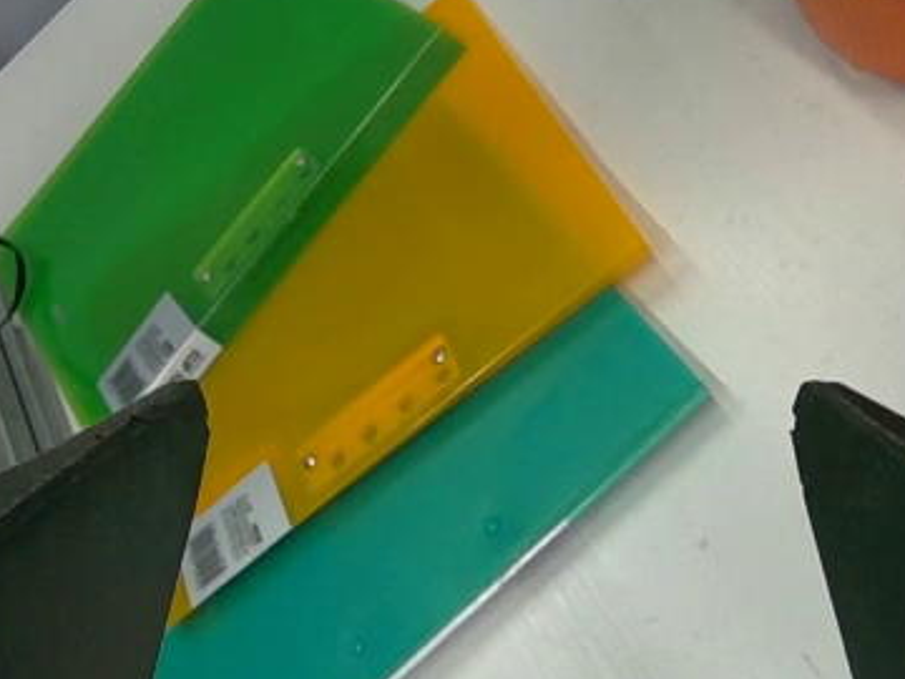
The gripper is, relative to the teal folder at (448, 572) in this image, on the right.
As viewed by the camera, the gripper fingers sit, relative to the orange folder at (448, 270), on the right.
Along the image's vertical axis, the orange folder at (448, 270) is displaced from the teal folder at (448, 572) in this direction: up.
